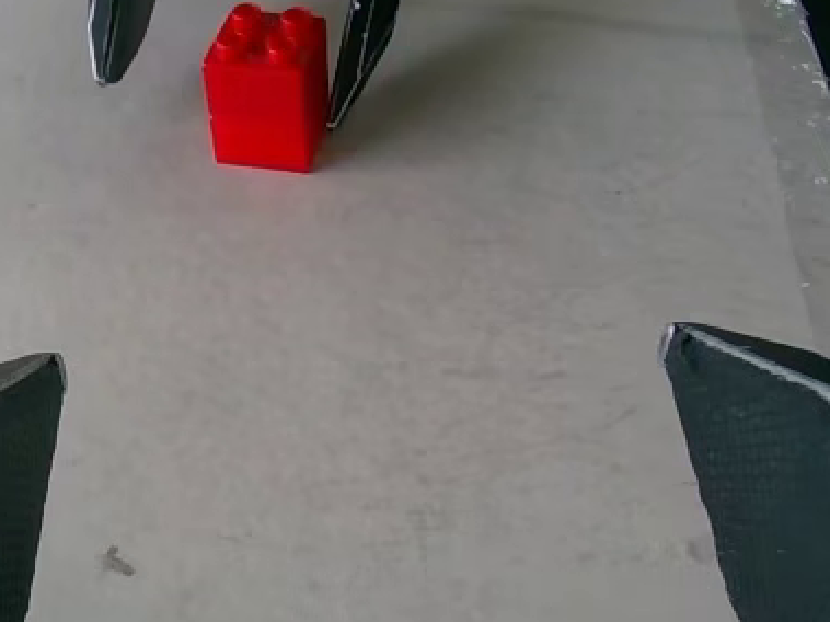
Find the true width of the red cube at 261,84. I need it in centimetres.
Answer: ~3.7 centimetres
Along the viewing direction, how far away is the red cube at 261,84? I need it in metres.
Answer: ~0.246 metres
